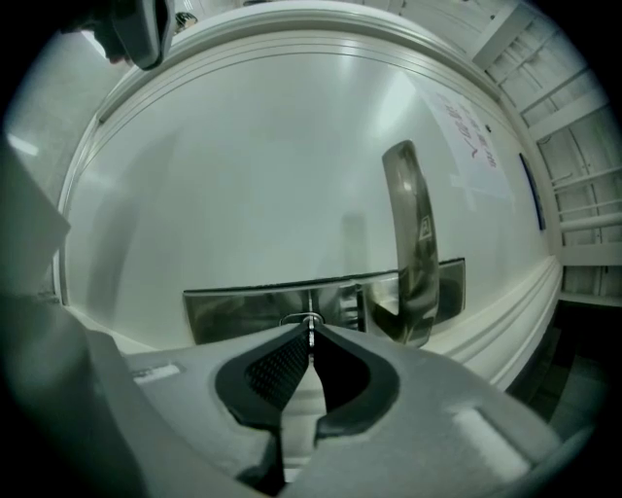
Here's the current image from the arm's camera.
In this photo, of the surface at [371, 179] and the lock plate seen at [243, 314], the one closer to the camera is the lock plate seen at [243, 314].
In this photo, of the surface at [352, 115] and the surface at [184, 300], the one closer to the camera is the surface at [184, 300].
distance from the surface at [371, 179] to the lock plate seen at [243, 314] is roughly 18 centimeters
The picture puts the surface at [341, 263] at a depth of 13 centimeters.
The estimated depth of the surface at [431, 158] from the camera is 14 centimeters.
